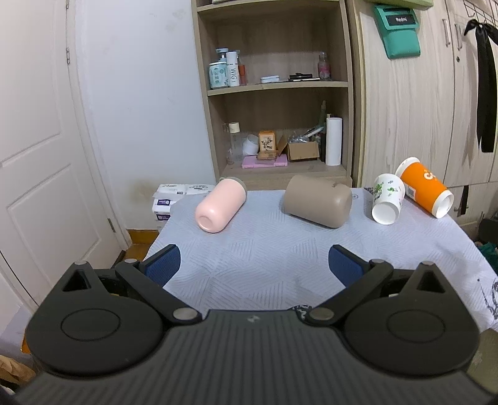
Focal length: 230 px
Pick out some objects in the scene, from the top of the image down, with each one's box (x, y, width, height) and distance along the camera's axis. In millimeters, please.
1. green pouch: [374, 4, 46, 55], 431 mm
2. clear plastic bottle: [236, 50, 11, 36], 738 mm
3. clear plastic bottle: [317, 51, 14, 29], 815 mm
4. white spray can: [226, 51, 14, 36], 702 mm
5. white paper roll: [326, 117, 16, 49], 754 mm
6. white paper roll: [228, 122, 12, 11], 871 mm
7. white paper cup: [242, 134, 17, 22], 948 mm
8. small cardboard box: [277, 135, 42, 26], 862 mm
9. orange paper cup: [395, 157, 59, 62], 377 mm
10. white paper cup: [372, 173, 33, 52], 360 mm
11. brown cup: [283, 174, 69, 54], 355 mm
12. pink cup: [195, 177, 52, 56], 377 mm

